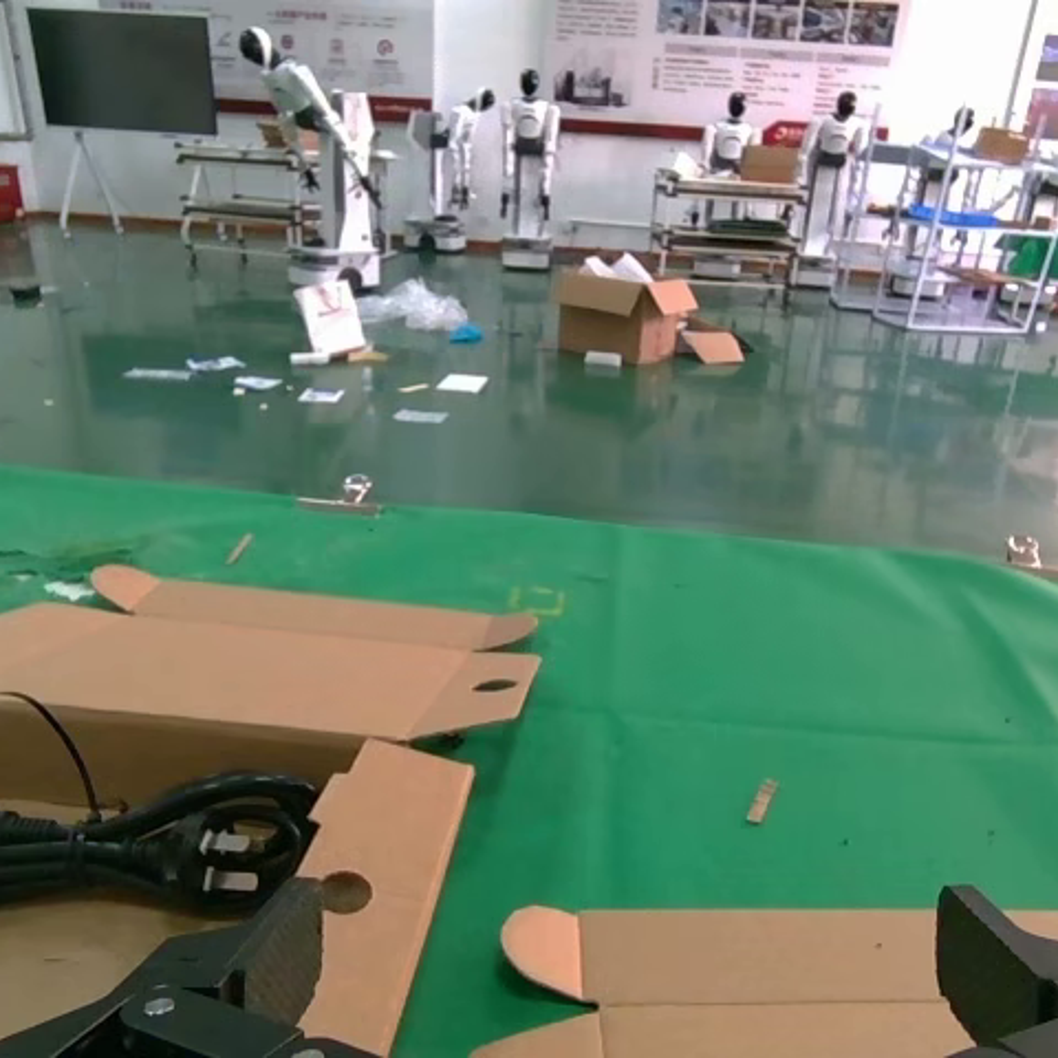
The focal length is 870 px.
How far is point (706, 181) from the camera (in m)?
5.162
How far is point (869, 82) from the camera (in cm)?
524.9
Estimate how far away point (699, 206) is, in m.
5.520
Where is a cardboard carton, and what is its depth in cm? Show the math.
Pixel: (620, 318)
Edges: (561, 313), (677, 323)
Span in the image = √((677 - 561)² + (323 - 313)²) = 116 px
Physical span ≈ 56.1 cm
Depth = focal length × physical span / span in the image = 870 × 56.1 / 116 = 420.8 cm
